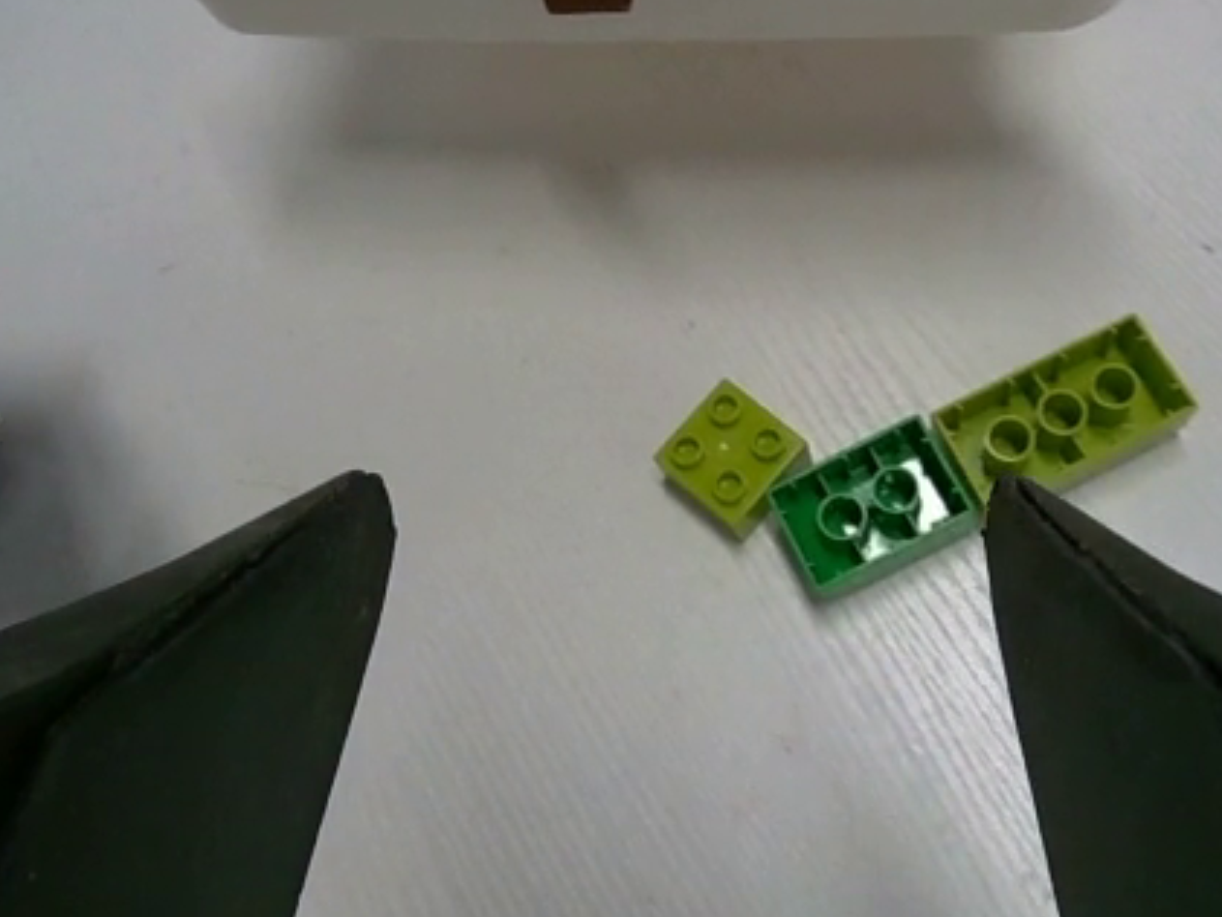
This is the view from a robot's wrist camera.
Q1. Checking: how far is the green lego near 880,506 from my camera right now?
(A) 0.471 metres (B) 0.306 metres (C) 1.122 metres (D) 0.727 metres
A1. B

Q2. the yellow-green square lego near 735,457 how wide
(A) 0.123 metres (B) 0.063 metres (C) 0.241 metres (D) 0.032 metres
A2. D

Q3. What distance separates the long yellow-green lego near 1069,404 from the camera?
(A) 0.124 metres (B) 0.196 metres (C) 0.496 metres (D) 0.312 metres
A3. D

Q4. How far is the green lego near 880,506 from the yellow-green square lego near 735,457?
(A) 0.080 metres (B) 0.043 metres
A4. B

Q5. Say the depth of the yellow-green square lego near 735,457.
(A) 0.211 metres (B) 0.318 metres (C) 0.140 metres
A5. B

